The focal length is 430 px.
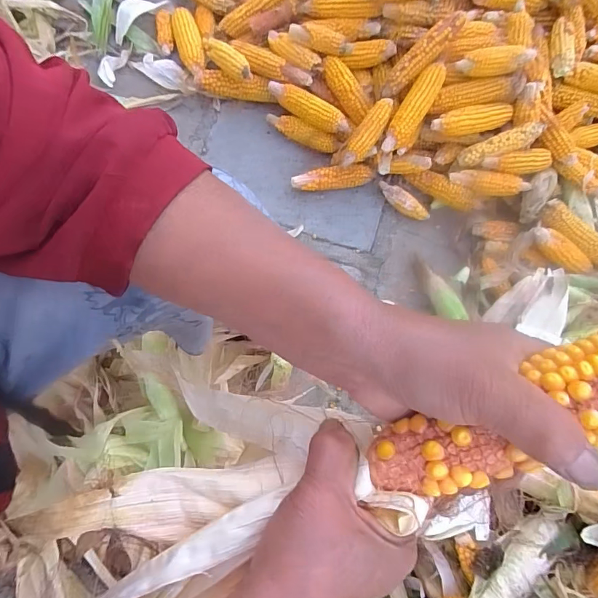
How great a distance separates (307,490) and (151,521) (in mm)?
96

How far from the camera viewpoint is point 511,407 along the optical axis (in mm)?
179

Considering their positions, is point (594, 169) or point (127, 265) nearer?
point (127, 265)

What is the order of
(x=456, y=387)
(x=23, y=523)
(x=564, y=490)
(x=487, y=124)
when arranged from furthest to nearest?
(x=487, y=124) → (x=564, y=490) → (x=23, y=523) → (x=456, y=387)

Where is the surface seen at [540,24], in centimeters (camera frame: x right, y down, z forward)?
(50.0, -56.9, 88.9)

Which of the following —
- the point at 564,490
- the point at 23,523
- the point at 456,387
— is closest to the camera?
the point at 456,387

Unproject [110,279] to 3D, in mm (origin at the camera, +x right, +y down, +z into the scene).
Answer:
(-115, -12, 262)

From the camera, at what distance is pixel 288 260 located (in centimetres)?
21.8

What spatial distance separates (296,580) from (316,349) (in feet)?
0.341

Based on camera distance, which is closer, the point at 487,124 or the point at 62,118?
the point at 62,118

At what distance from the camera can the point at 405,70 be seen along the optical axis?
78.1 cm

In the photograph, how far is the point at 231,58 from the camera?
0.822 metres

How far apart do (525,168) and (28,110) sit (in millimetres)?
850

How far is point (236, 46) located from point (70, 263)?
2.510ft

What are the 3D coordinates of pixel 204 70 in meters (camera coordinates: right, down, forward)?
(-0.184, -0.446, 0.836)

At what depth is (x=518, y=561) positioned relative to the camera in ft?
1.770

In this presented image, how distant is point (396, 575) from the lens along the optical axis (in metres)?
0.211

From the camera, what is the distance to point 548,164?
2.754 ft

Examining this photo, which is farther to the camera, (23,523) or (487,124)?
(487,124)

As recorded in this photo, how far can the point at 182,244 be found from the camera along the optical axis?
0.222 meters

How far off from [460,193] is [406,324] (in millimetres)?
709

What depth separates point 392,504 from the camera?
0.688ft

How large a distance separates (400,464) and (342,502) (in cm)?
3.5
